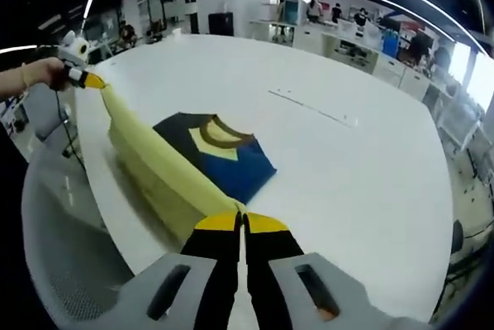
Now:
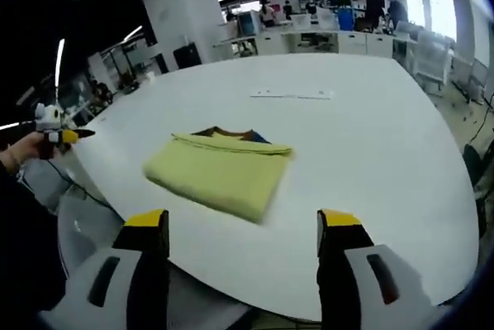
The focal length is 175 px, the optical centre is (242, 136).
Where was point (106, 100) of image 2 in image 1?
[129, 42]
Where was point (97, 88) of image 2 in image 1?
[123, 29]
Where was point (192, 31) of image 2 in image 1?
[233, 1]
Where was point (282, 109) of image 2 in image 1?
[295, 120]
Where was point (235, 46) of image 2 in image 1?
[272, 29]
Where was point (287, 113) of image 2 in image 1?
[299, 127]
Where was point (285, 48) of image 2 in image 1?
[321, 49]
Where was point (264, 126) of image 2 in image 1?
[268, 132]
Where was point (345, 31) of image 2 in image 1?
[387, 55]
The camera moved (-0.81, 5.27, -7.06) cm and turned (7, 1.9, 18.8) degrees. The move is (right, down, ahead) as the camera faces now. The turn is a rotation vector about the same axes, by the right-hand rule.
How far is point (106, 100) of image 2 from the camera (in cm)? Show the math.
In image 1: (129, 42)
Lens distortion: too large to triangulate
Depth by eye: about 448.6 cm
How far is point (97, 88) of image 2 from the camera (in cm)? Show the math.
In image 1: (123, 29)
Lens distortion: too large to triangulate
Depth by eye: about 422.1 cm
